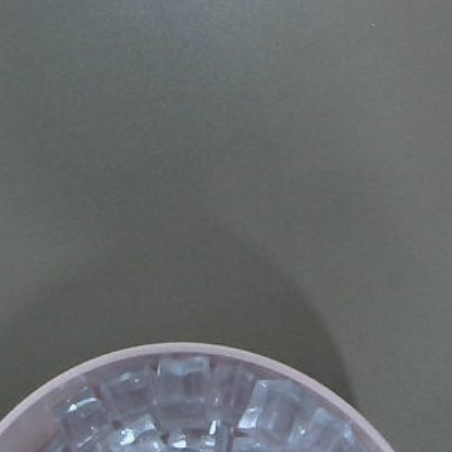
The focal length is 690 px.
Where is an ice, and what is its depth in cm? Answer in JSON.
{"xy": [184, 379], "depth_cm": 29.6}
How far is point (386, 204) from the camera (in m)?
0.364
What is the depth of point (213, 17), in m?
0.383
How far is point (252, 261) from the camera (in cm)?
36.7
